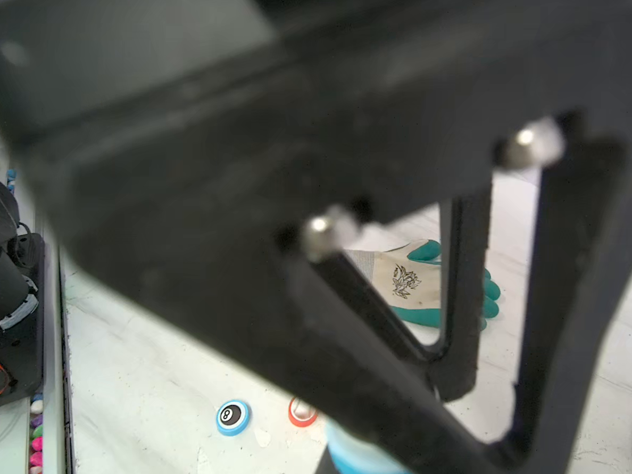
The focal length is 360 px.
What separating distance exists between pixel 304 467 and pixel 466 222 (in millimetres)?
280

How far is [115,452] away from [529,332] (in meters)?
0.349

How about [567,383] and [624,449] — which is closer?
[567,383]

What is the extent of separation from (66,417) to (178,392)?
8.6 centimetres

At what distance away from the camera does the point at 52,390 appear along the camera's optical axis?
0.349m

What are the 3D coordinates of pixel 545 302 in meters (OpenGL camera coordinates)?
(0.033, -0.009, -0.045)

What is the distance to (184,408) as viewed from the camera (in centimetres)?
33.1

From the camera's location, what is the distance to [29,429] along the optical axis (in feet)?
1.080

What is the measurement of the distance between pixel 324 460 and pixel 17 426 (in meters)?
0.354

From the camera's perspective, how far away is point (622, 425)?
0.302 meters

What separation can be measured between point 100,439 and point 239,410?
104mm

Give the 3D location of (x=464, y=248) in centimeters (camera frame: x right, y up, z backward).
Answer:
(3.7, -0.3, -8.2)

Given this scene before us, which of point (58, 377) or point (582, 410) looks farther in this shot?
point (58, 377)

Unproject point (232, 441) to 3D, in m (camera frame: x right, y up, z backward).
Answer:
(-0.066, -0.159, -0.309)

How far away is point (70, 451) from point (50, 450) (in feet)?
0.042

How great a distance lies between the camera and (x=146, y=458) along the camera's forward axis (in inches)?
11.94

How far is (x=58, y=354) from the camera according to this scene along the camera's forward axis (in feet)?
1.231

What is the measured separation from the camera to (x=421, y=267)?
43.5 centimetres

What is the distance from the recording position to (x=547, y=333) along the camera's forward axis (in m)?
0.045

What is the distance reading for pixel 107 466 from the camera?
301mm
